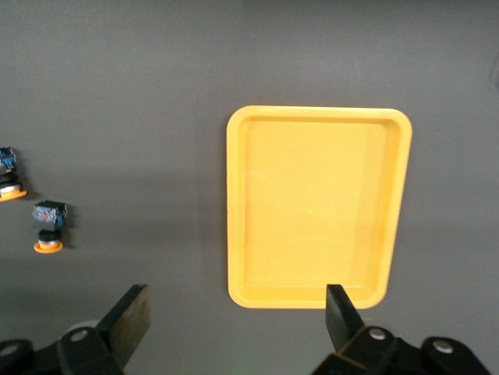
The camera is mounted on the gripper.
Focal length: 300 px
the yellow tray width across:
0.267 m
distance from camera to the yellow tray:
0.480 m
